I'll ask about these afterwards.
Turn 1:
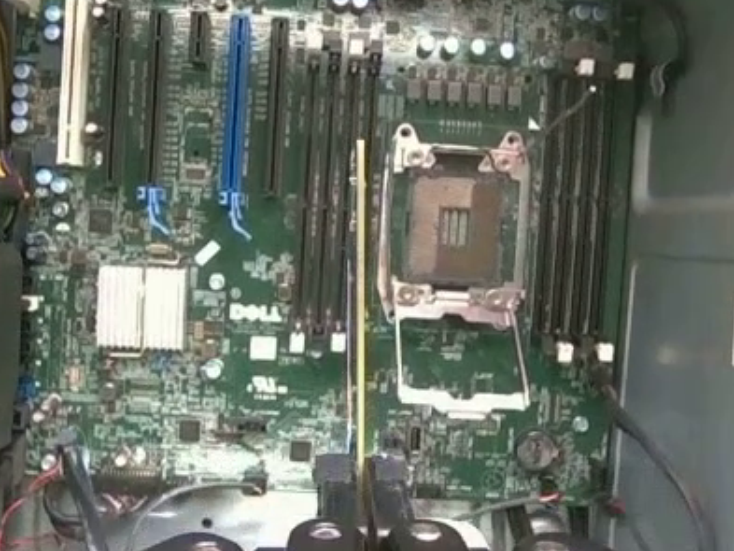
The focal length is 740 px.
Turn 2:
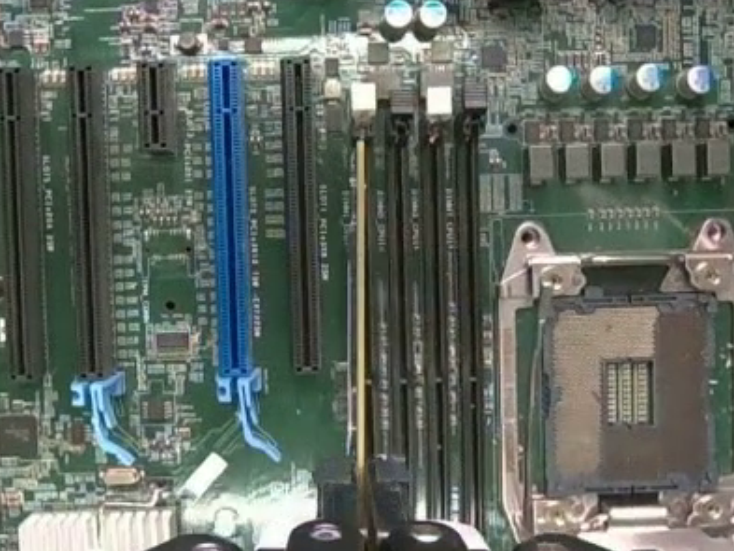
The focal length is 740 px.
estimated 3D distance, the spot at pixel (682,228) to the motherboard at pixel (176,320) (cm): 15.4
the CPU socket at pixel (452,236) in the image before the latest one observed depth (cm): 38.5
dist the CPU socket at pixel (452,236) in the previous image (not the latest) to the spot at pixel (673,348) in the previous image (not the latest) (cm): 11.7
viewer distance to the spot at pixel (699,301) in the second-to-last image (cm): 32.6
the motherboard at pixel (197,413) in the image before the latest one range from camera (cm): 38.2
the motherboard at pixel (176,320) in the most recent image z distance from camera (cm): 21.7
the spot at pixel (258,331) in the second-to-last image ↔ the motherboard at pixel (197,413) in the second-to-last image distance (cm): 5.4
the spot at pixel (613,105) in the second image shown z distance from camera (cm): 22.1
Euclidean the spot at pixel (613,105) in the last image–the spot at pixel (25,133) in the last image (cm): 17.4
